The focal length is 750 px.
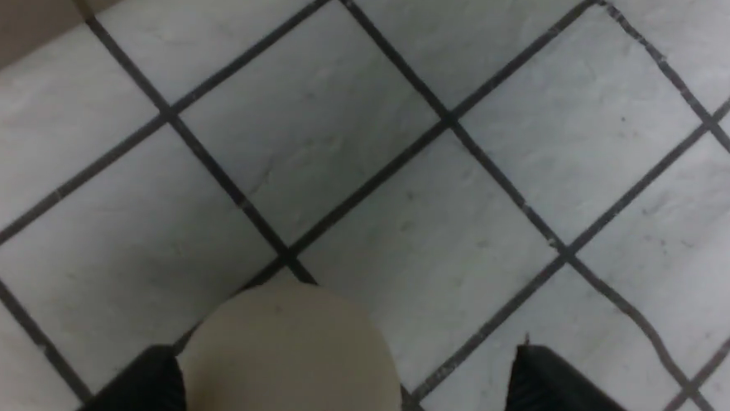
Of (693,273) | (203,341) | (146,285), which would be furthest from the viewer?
(693,273)

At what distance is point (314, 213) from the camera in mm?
163

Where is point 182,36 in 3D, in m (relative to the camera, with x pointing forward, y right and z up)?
(0.167, -0.041, 0.038)

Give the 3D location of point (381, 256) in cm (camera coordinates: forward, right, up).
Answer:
(16.3, 0.4, -1.1)

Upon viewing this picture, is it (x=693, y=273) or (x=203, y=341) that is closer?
(x=203, y=341)

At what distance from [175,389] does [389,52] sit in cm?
9.8

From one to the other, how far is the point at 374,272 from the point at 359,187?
0.75 inches

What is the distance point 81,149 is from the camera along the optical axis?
0.157 metres

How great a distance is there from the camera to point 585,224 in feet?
0.568

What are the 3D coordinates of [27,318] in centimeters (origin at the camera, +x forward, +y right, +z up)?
(14.7, -6.8, -2.3)

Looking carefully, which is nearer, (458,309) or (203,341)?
(203,341)

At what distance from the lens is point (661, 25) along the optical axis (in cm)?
18.9

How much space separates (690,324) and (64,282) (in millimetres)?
136

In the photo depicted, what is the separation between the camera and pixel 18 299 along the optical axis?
14.8 cm

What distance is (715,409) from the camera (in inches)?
6.63

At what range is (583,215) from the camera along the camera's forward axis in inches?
6.83

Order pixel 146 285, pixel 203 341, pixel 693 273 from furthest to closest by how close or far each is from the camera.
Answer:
pixel 693 273 > pixel 146 285 > pixel 203 341

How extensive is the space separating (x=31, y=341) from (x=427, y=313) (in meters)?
0.082

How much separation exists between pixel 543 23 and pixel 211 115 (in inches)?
3.26

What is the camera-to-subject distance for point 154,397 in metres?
0.096

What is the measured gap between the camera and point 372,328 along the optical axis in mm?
135

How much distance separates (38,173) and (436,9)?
0.320 feet
